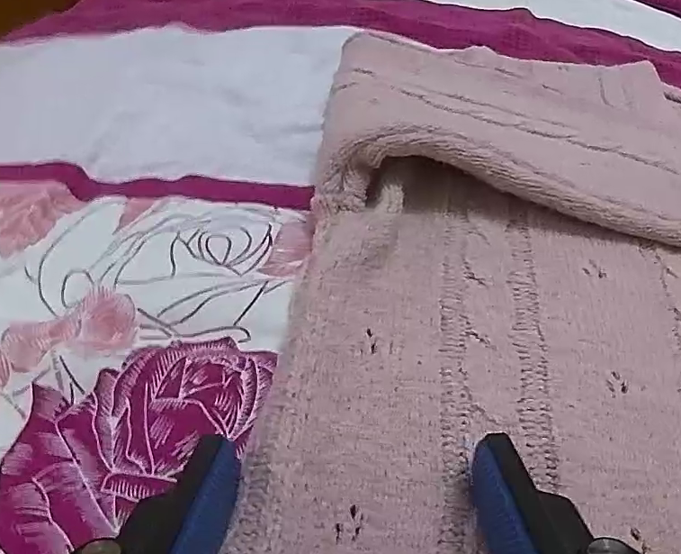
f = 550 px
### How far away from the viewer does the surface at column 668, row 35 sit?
Approx. 49.6 centimetres.

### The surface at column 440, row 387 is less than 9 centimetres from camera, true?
No.

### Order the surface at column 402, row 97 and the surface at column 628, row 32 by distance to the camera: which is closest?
The surface at column 402, row 97.

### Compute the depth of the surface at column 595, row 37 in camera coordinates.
Approx. 43.3 centimetres.

